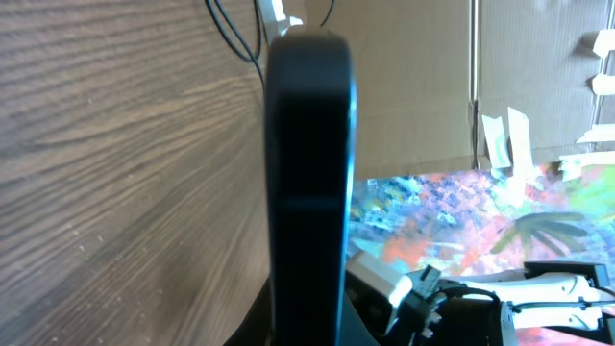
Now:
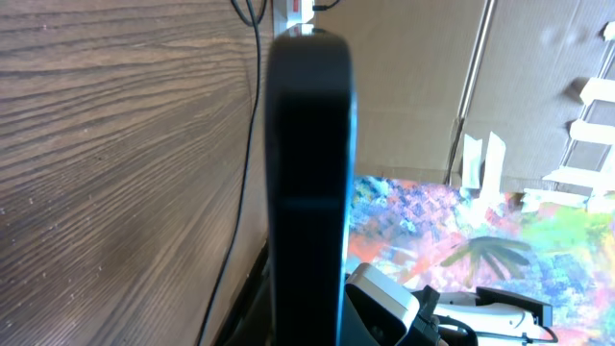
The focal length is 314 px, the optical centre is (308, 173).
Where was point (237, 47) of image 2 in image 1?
[242, 83]
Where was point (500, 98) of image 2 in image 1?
[509, 72]
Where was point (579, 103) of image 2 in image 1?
[595, 58]
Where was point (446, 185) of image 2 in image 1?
[475, 169]
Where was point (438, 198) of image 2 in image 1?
[471, 184]
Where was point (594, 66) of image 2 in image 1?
[600, 18]
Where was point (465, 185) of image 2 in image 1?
[495, 165]
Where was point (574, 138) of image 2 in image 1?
[599, 94]
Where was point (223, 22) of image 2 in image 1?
[226, 65]
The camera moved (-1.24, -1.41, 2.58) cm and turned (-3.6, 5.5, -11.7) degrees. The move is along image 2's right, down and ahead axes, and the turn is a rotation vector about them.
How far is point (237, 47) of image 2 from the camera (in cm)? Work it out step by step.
In image 1: (242, 83)
Lens distortion: small
Corrected for the turn = (242, 83) rotated by (3.6, -5.5, 11.7) degrees = (231, 44)
Shift in x = 231 − 237 = -6 px, too small to triangulate
Depth ≈ 38.1 cm
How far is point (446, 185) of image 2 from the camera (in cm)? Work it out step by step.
In image 1: (475, 169)
Lens distortion: small
Corrected for the turn = (475, 169) rotated by (3.6, -5.5, 11.7) degrees = (438, 179)
Shift in x = 438 − 446 = -8 px, too small to triangulate
Depth ≈ 100.5 cm
